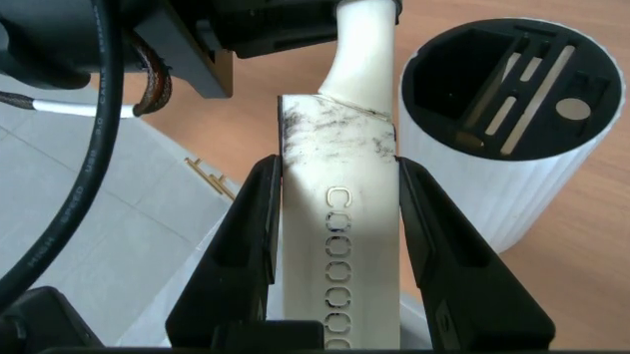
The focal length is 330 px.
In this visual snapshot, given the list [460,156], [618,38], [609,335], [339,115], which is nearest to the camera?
[339,115]

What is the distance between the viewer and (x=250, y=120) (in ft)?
2.00

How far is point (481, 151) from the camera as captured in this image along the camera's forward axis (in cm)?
22.2

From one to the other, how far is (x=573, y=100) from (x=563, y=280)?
22.6cm

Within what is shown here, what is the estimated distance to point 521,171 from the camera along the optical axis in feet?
0.69

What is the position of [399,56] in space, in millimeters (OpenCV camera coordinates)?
(152, -217, 582)

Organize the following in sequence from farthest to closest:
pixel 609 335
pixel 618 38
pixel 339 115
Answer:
pixel 618 38
pixel 609 335
pixel 339 115

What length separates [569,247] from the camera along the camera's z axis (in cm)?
36.2

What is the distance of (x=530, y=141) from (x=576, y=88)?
2.02 inches

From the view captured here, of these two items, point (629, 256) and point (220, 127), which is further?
point (220, 127)

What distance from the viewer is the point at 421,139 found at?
237mm

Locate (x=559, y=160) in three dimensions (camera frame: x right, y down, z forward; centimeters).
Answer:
(15.6, -1.1, 20.6)

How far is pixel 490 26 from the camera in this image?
0.26 meters

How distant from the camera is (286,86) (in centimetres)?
63.4

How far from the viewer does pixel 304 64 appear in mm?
660

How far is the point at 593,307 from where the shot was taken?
328 millimetres

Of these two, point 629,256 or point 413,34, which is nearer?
point 629,256

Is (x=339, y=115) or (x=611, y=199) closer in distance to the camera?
(x=339, y=115)

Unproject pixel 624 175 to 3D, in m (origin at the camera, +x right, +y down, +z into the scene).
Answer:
(0.373, -0.002, 0.390)

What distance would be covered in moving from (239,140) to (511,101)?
1.477 feet

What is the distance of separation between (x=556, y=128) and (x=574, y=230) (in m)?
0.23

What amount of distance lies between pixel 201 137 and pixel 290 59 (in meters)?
0.24

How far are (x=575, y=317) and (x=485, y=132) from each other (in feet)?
0.81
